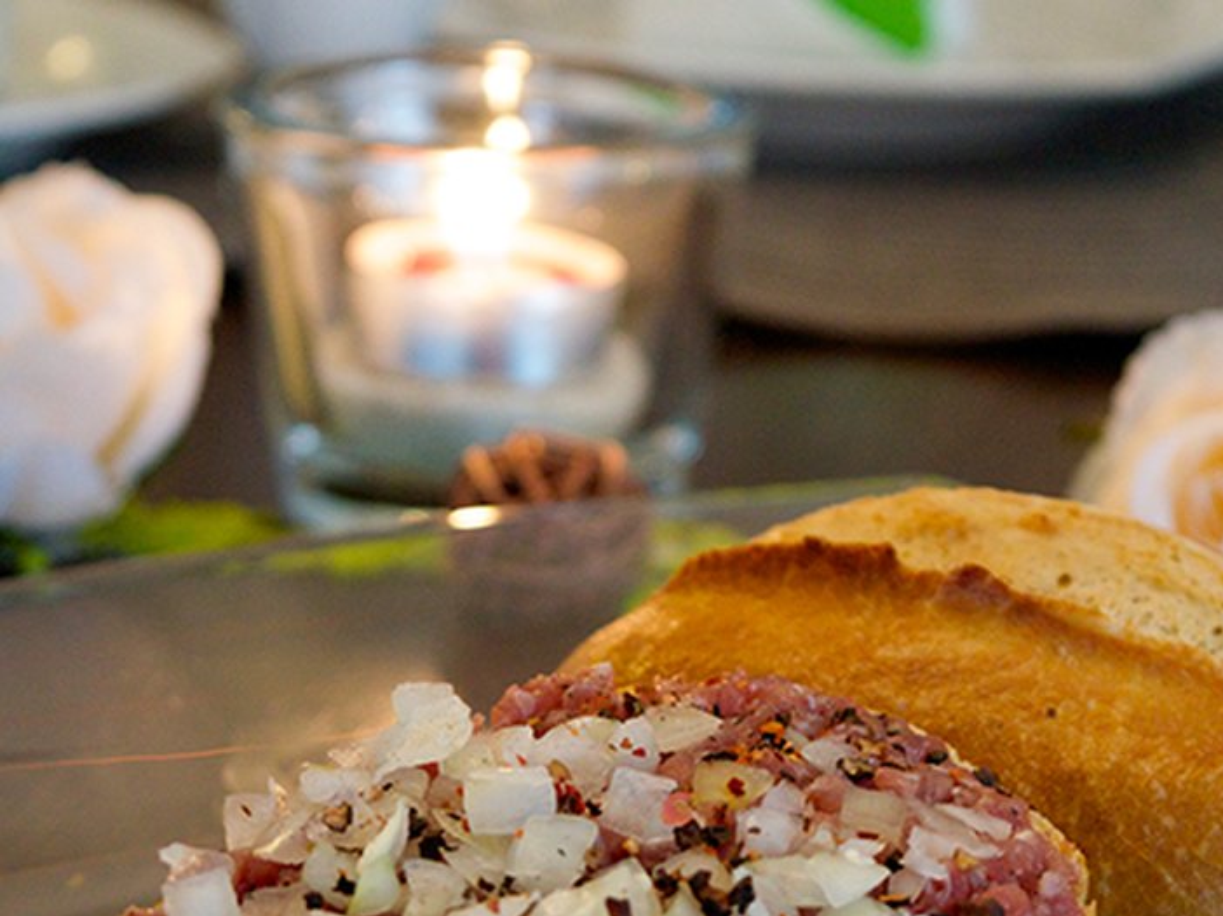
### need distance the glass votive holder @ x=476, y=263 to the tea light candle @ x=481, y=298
0.2 inches

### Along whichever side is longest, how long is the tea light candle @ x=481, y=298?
1.6 inches

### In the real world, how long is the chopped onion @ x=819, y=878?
0.5 inches

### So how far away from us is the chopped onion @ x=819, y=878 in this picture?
12.3 inches

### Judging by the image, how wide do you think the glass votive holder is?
3.1 inches

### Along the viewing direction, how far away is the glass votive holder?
22.2 inches

